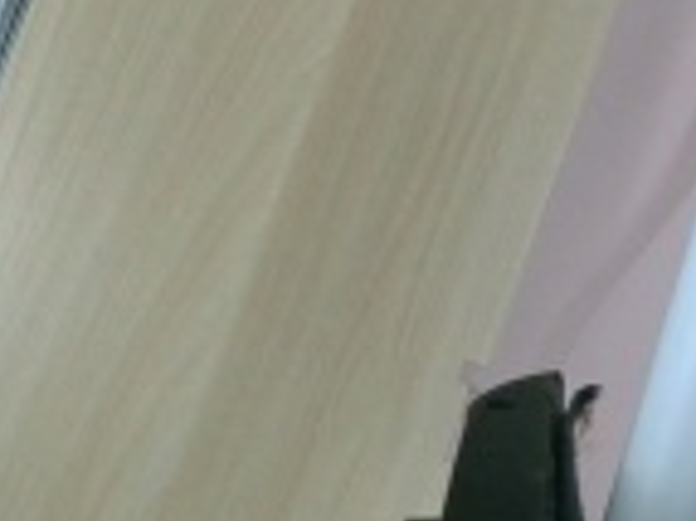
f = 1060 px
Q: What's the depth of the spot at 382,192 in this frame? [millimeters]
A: 362 millimeters
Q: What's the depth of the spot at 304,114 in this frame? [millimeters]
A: 379 millimeters
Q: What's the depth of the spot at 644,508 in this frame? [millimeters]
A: 89 millimeters
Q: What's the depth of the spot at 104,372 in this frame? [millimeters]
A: 385 millimeters
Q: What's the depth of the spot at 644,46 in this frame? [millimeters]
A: 339 millimeters
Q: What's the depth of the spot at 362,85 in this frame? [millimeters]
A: 373 millimeters
